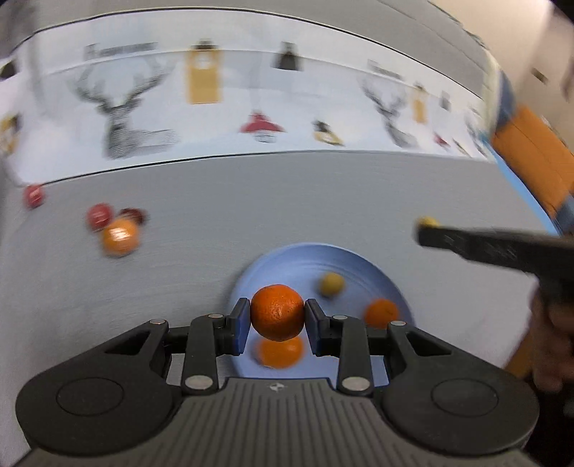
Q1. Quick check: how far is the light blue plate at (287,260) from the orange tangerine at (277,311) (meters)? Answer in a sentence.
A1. They're about 0.145 m apart.

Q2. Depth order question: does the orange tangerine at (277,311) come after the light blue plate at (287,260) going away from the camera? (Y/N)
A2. N

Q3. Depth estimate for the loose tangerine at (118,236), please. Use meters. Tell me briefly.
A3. Maybe 0.237 m.

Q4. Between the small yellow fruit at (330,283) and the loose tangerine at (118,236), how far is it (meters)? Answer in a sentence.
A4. That's roughly 0.225 m.

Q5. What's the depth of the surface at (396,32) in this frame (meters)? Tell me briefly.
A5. Somewhere near 0.499 m.

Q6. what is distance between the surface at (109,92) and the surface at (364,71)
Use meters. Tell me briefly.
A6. Roughly 0.559 m.

